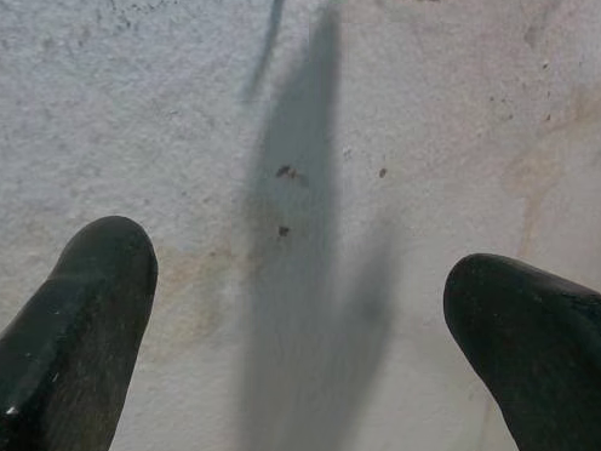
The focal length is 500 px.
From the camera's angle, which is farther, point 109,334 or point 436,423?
point 436,423

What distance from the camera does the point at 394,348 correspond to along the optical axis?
29.1cm

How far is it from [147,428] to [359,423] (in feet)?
0.489

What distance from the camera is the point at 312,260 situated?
0.714 ft

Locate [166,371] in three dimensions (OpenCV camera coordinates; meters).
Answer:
(-0.054, 0.059, 0.197)

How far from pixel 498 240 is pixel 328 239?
131 mm

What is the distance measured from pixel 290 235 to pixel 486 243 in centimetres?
14.2

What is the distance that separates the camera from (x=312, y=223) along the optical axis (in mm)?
208

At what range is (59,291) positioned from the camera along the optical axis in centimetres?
6.9

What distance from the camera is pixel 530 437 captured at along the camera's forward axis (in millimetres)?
79

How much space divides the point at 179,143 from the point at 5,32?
0.056 meters

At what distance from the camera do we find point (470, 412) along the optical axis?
39.2 cm

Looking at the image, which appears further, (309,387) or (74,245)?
(309,387)

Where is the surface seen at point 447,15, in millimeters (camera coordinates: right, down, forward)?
(57, -82, 196)

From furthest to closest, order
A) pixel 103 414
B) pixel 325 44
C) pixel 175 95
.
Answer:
pixel 325 44 → pixel 175 95 → pixel 103 414

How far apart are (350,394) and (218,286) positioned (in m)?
0.134

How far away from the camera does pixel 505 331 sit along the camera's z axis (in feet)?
0.281

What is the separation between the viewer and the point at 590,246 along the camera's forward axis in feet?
1.235

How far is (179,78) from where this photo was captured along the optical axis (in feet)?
0.486

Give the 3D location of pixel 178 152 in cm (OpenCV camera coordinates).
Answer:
(-4.0, -2.4, 15.8)

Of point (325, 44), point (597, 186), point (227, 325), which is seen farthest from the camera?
point (597, 186)

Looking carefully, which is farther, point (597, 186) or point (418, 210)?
point (597, 186)

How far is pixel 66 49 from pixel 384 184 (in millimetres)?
140
